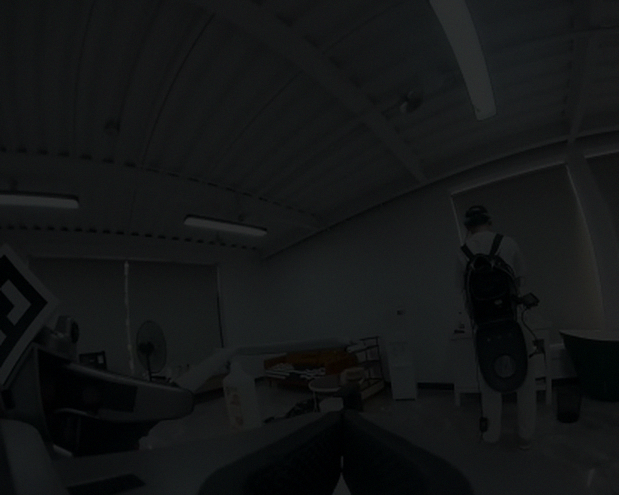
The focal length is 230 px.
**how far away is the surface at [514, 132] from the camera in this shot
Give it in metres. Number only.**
2.22

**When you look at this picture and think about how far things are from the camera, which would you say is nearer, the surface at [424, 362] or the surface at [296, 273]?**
surface at [424, 362]

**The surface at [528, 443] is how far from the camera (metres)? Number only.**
0.81

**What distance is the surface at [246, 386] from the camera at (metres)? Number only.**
0.66

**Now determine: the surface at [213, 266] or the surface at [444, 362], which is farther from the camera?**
surface at [213, 266]

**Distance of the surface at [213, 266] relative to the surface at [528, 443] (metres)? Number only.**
5.68

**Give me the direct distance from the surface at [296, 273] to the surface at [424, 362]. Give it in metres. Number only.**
3.06

